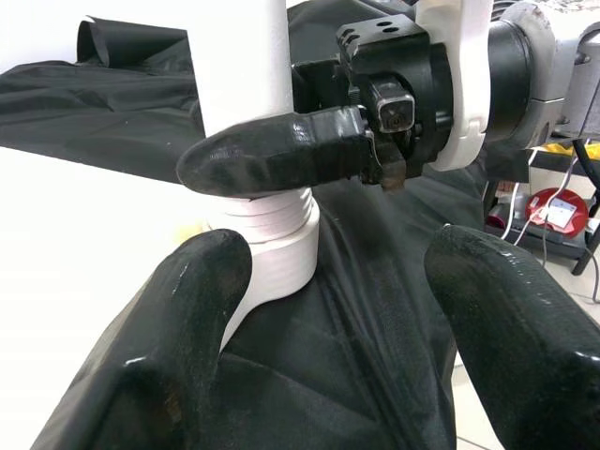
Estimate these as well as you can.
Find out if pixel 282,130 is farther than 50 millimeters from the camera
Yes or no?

Yes.

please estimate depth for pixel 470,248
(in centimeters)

8 centimeters.

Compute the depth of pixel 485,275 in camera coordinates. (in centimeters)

7 centimeters.

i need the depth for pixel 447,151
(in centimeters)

14 centimeters.

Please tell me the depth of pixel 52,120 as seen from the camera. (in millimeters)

353 millimeters.

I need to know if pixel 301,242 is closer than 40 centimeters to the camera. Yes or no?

Yes.

